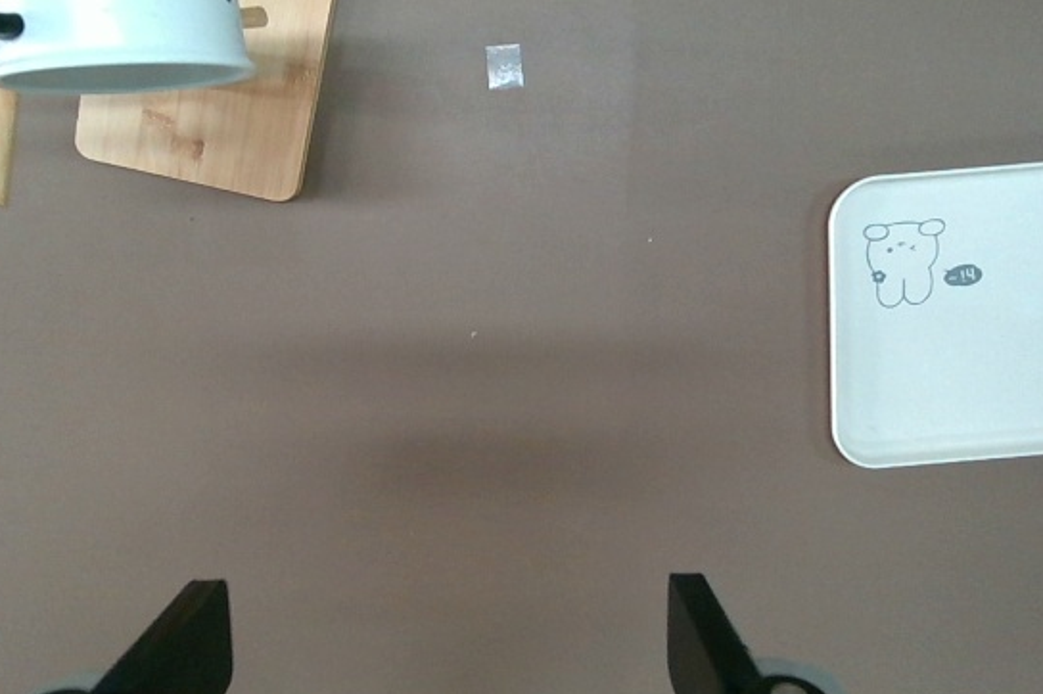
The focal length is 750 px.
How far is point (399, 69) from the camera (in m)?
0.525
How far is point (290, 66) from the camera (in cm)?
51.8
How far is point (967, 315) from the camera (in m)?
0.548
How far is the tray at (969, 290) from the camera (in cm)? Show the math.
Physical size ≈ 21.9 cm
Opposite edges: (967, 169), (972, 459)
Size in pixels = √((972 − 967)² + (459 − 169)²) = 290 px
Depth = focal length × physical size ÷ size in pixels = 750 × 21.9 ÷ 290 = 56.6 cm
